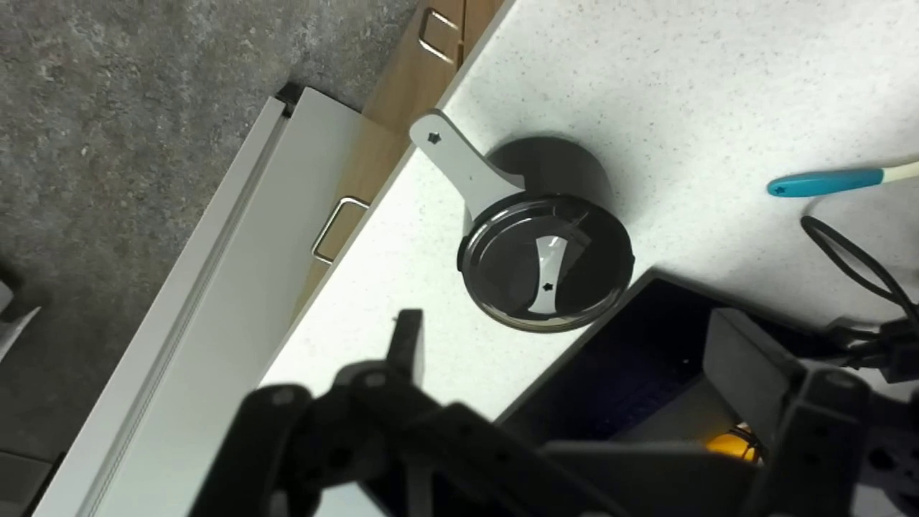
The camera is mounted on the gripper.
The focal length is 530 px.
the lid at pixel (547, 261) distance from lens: 33.4 cm.
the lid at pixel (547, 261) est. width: 11.4 cm.
